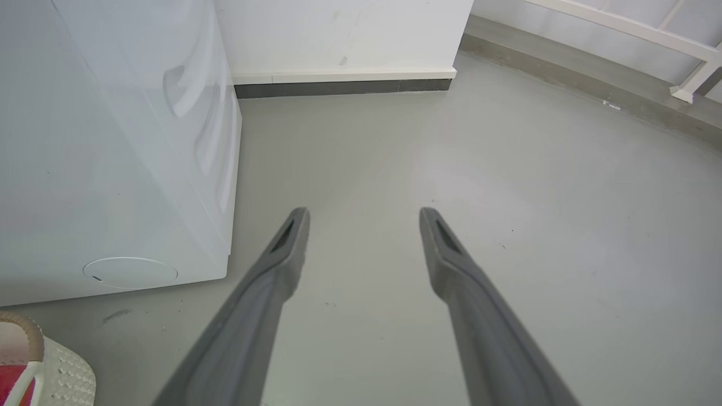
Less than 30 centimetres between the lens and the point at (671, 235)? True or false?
false
